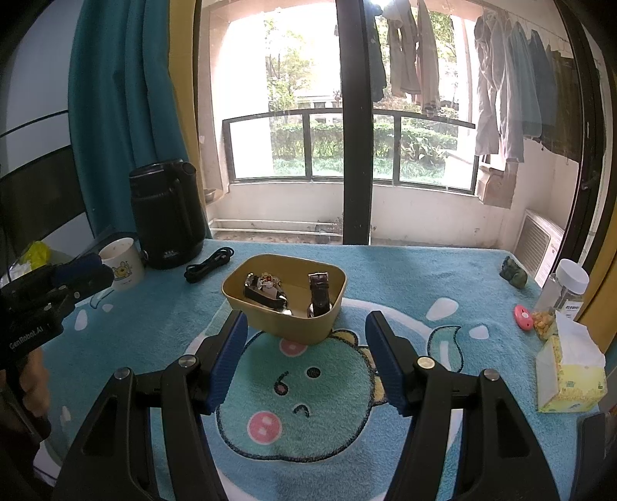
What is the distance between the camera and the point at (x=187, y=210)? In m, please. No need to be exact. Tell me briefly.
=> Depth: 0.40 m.
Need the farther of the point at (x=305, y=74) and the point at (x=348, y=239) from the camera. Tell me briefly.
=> The point at (x=305, y=74), by depth.
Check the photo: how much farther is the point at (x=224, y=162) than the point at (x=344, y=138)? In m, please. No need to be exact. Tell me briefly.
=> It's 1.48 m farther away.
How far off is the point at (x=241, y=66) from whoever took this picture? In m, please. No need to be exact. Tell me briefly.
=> I'd estimate 1.53 m.
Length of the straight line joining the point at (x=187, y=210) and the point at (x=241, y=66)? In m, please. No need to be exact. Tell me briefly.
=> 1.97 m
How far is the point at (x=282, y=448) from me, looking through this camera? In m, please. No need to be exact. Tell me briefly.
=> It's roughly 0.17 m from the lens.
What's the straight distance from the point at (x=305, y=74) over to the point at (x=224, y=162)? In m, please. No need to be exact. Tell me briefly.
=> It comes to 1.06 m.
